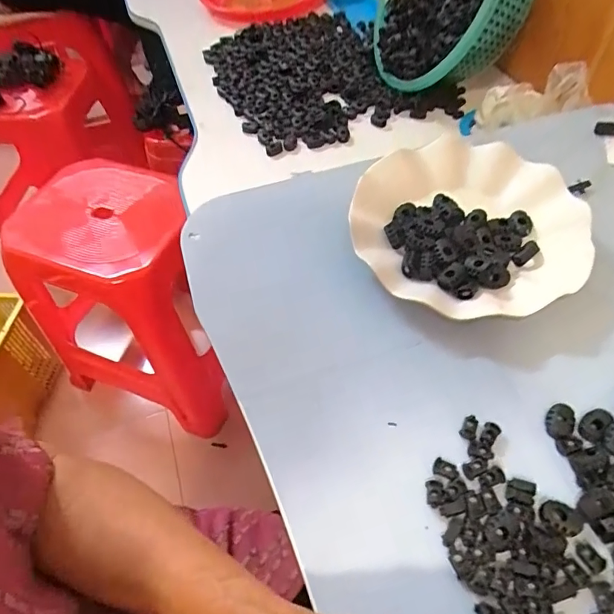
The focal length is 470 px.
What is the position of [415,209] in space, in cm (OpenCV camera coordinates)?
(9.0, -8.1, 39.1)

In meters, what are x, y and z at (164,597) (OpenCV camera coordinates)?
(-0.077, 0.157, 0.254)

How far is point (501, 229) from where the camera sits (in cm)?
37.6

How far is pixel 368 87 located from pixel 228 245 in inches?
12.92

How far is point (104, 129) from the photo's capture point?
166.9cm

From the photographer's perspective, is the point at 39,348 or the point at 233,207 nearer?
the point at 233,207

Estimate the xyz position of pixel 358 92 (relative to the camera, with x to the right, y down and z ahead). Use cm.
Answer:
(6.9, -28.5, 62.2)

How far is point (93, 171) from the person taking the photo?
0.88 m

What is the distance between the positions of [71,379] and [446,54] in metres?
1.09

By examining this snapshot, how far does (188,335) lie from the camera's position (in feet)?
3.00

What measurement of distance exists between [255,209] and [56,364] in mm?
945

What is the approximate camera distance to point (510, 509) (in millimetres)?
273

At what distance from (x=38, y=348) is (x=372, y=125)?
0.95 m

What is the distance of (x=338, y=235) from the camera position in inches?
19.59

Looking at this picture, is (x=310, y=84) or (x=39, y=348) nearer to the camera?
(x=310, y=84)

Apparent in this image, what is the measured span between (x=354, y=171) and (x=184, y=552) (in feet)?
1.11

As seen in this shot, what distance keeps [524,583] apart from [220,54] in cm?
70.2

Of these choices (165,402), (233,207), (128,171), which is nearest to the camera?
(233,207)

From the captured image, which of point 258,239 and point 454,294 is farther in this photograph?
point 258,239

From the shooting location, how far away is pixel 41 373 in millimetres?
1154

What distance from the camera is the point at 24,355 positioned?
43.99 inches

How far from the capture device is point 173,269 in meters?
0.78

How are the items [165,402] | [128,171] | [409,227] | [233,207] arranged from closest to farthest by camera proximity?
[409,227]
[233,207]
[128,171]
[165,402]
